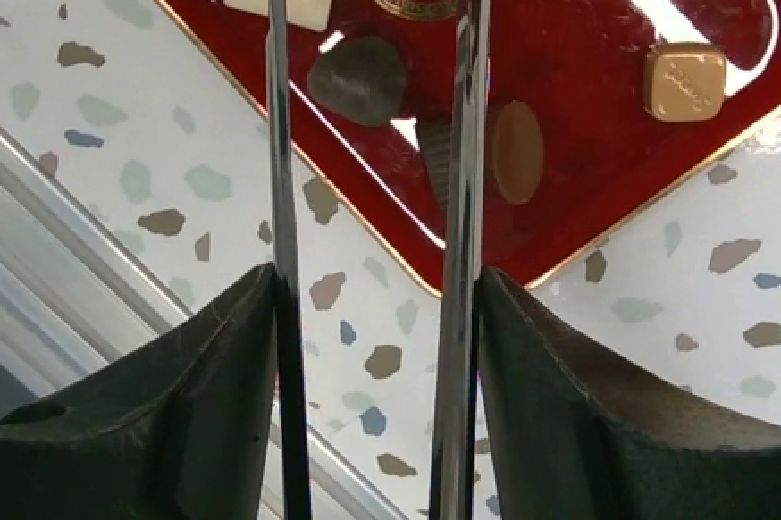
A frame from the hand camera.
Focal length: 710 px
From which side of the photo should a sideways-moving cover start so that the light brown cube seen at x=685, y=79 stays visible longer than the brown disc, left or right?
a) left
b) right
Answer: a
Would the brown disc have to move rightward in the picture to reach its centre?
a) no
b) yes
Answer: a
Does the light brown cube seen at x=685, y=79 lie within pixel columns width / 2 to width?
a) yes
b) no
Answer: a
